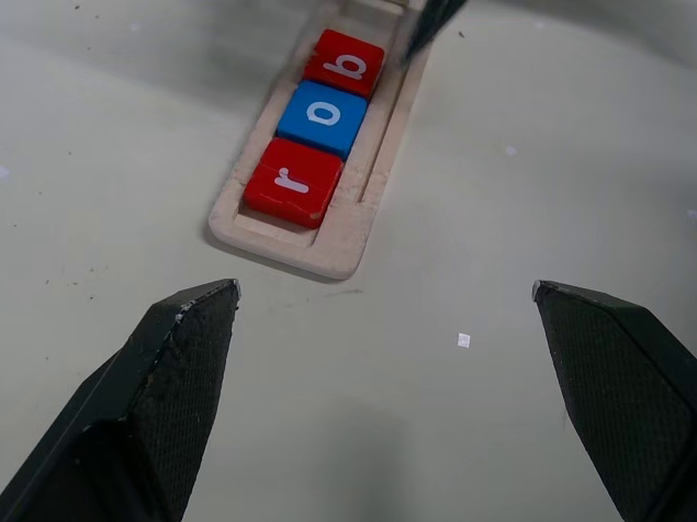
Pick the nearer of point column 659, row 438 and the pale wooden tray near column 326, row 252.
point column 659, row 438

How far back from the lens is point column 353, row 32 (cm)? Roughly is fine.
21

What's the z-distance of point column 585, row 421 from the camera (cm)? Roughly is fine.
8

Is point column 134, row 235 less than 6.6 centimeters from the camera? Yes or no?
no

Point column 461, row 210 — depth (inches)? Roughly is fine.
7

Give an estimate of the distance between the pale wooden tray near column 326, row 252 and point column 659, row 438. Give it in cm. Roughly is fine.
12

